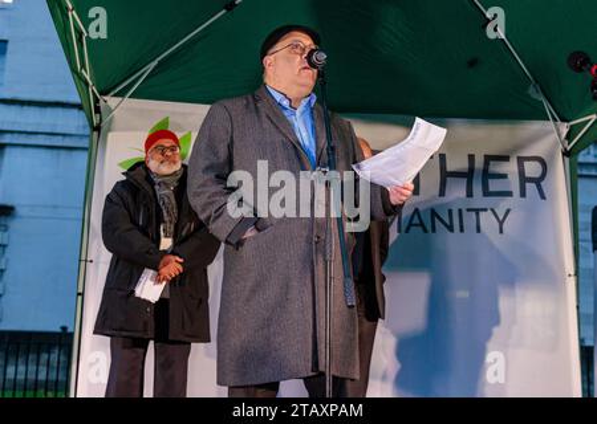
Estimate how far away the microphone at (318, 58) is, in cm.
313.1
